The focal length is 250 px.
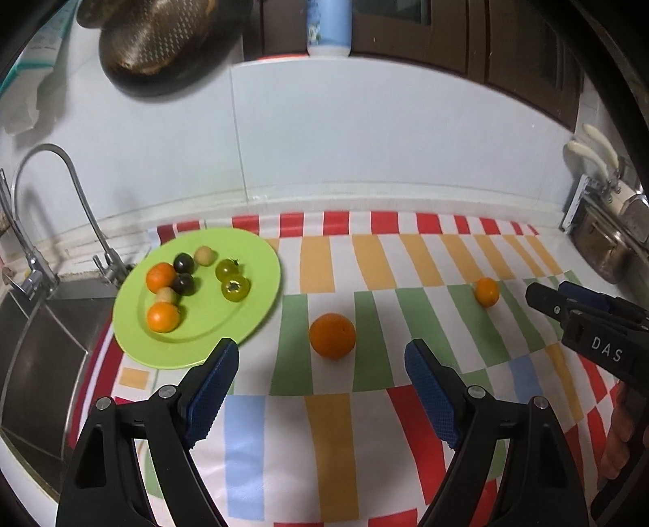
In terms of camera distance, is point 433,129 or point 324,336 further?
point 433,129

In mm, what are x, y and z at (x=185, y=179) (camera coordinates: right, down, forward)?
(-204, -144, 312)

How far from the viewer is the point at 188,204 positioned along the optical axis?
33.8 centimetres

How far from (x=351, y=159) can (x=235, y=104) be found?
0.177 m

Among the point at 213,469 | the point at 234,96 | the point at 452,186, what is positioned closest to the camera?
the point at 213,469

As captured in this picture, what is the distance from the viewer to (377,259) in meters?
0.313

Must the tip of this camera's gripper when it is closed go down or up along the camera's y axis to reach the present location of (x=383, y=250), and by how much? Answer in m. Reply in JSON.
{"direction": "up", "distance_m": 0.068}

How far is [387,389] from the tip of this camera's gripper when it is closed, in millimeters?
103

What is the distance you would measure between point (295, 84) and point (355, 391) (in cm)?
34.4

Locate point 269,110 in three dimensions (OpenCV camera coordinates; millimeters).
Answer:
(-67, -211, 264)

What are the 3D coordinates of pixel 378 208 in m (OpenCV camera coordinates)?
(0.086, -0.101, 0.362)

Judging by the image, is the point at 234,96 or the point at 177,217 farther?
the point at 177,217

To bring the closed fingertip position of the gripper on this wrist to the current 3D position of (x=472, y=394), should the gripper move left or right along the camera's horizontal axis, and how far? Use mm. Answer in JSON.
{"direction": "right", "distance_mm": 52}

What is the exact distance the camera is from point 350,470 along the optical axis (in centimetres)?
14.2

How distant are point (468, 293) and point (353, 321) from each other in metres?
0.152

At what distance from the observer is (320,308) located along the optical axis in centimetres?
25.7

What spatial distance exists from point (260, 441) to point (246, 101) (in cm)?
36.5

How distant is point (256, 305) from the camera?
0.241 meters

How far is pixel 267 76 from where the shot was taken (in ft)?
0.755

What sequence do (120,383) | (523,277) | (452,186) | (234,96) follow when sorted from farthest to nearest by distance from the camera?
1. (452,186)
2. (523,277)
3. (234,96)
4. (120,383)

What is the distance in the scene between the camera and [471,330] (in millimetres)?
229

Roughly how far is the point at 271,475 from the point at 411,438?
0.111 metres

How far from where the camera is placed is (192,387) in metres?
0.072

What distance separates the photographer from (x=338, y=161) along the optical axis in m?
0.323

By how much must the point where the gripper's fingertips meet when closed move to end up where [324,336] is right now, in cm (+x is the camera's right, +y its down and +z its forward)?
(0.3, 1.4, 6.6)

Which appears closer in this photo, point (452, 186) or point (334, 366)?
point (334, 366)

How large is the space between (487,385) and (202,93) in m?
0.462
